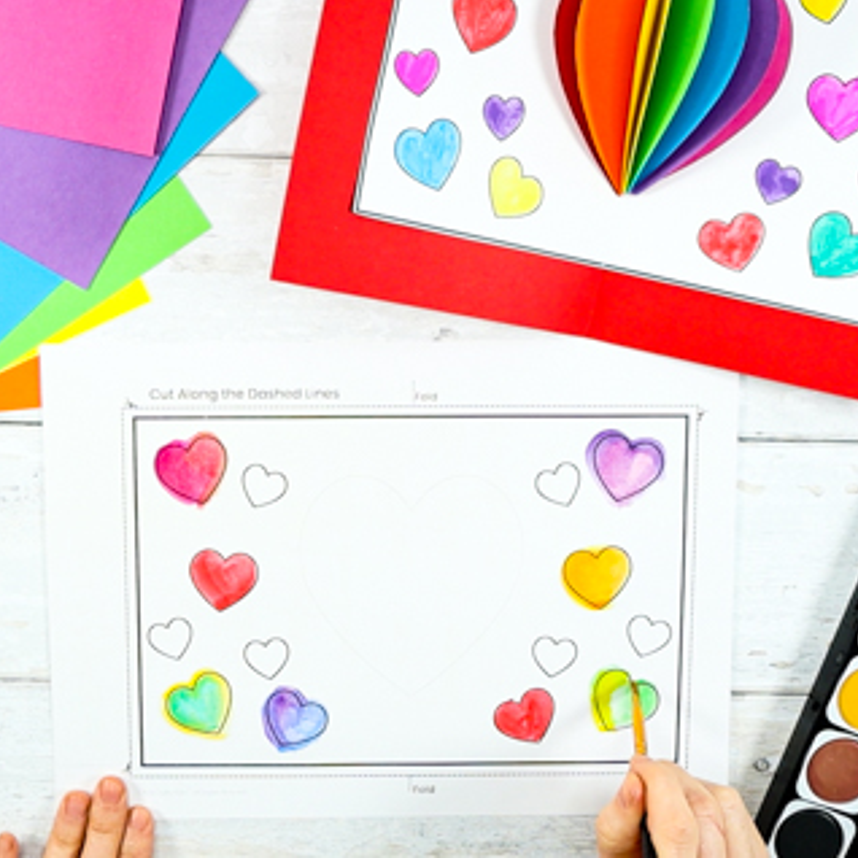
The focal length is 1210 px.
The estimated depth of the white printed worksheet from the camera is 491 mm.
Taking its longest dimension, the white printed worksheet measures about 275 mm.
